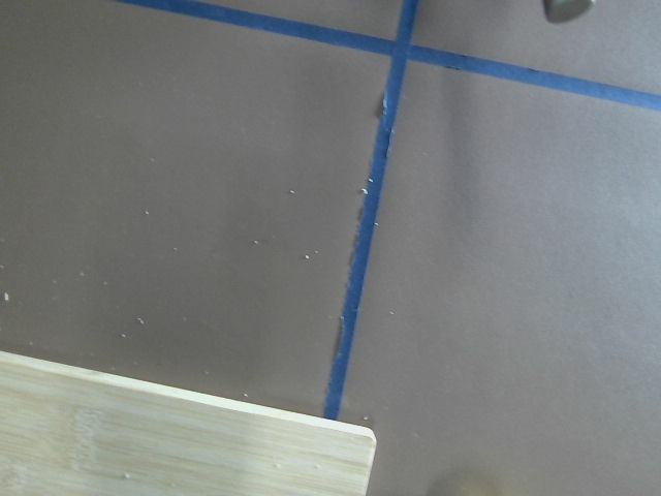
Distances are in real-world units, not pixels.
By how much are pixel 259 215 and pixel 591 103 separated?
0.233m

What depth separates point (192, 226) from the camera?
1.004 ft

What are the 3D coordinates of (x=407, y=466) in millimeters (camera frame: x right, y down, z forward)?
(49, 142, 307)

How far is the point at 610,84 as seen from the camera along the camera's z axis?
0.321 m

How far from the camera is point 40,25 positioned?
1.001ft

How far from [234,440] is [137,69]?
0.792 ft

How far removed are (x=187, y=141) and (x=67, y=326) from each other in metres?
0.139

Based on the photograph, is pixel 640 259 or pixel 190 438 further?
pixel 640 259

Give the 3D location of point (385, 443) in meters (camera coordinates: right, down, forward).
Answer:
(0.035, 0.127, 0.307)

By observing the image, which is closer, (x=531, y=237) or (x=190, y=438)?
(x=190, y=438)

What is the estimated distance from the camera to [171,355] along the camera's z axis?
303mm

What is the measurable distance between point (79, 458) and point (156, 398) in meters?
0.057

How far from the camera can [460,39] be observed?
0.317 meters

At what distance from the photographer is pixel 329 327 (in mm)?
308

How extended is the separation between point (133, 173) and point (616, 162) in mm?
318

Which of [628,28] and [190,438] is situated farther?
[628,28]

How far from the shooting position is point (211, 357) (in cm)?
30.4

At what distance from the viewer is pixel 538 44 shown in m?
0.319

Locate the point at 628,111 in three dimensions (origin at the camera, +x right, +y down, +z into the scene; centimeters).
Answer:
(20.0, -9.1, 32.1)

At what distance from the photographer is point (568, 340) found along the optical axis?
315 millimetres

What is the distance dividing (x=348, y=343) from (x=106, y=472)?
0.164 metres
